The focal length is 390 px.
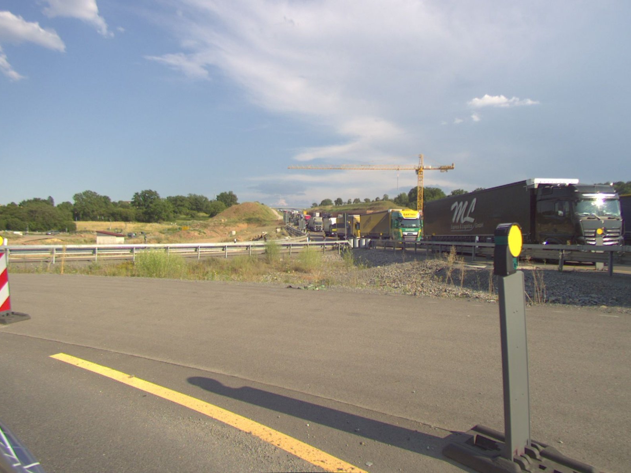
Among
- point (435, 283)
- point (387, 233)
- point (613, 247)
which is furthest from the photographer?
point (387, 233)

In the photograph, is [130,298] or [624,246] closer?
[130,298]

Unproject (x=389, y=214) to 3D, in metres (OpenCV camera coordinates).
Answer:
(7.98, -2.30, 42.62)

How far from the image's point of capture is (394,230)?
135 feet

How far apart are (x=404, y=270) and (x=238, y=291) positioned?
12.0m

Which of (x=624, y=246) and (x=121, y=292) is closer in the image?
(x=121, y=292)

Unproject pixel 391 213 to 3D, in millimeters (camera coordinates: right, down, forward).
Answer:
(8221, -2436, 42523)

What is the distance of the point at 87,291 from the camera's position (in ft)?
32.5

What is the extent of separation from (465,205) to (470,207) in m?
0.70

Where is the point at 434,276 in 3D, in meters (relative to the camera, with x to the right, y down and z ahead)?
(4.85, 1.60, 16.05)

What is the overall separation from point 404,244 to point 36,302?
2491 centimetres

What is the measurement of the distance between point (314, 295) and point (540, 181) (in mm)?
16083

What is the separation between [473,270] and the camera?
14.0m

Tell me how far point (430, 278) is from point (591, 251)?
17.4 feet

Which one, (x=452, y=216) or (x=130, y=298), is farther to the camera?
(x=452, y=216)

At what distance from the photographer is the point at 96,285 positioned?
10973mm

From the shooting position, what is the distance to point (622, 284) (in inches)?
378

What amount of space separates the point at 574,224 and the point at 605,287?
870 centimetres

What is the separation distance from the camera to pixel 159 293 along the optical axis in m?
9.57

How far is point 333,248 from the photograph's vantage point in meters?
42.6

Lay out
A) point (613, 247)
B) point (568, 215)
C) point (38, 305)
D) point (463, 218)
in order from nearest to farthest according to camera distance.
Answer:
point (38, 305) → point (613, 247) → point (568, 215) → point (463, 218)

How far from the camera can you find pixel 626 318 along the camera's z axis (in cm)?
603

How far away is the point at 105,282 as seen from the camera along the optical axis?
11453 millimetres
